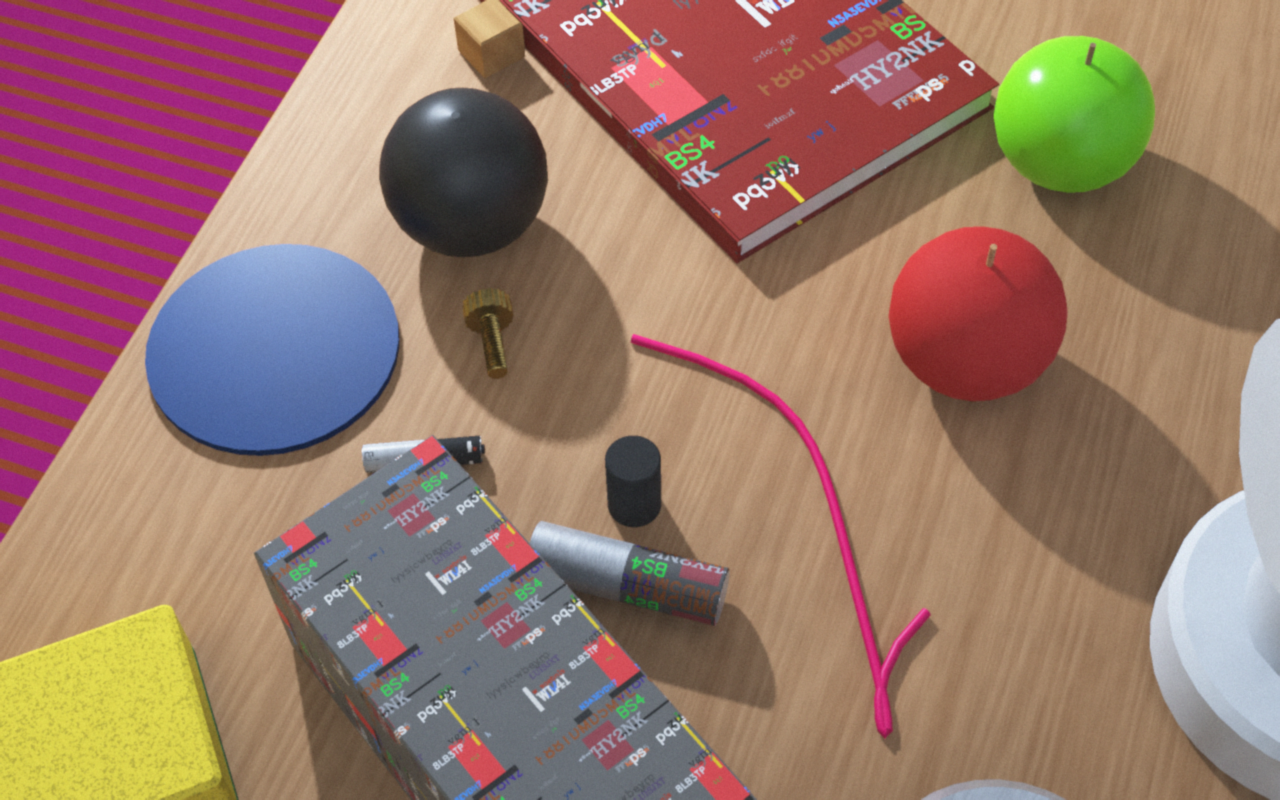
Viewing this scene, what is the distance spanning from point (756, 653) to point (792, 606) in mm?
23

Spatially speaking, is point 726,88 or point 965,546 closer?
point 965,546

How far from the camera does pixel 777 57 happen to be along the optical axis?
0.76m

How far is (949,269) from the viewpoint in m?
0.64

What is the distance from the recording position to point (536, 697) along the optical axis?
1.757ft

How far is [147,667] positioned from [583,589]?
0.491 ft

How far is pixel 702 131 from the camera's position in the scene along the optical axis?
2.406 feet

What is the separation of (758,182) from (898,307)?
0.10 meters

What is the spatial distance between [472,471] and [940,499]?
0.17 metres

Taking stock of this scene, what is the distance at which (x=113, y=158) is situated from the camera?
1555 millimetres

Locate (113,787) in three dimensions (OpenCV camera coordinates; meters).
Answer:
(-0.167, 0.123, 0.558)

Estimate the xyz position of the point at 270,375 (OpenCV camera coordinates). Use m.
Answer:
(-0.143, -0.009, 0.682)

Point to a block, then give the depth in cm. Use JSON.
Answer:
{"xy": [489, 37], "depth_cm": 75.7}

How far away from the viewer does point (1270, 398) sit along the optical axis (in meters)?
0.51

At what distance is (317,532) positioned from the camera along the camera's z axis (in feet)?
1.86

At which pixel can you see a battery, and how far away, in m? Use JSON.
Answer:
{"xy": [633, 573], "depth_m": 0.614}

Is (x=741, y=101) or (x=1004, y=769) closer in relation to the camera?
(x=1004, y=769)

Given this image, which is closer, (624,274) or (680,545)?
(680,545)

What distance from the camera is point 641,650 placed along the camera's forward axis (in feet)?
2.03
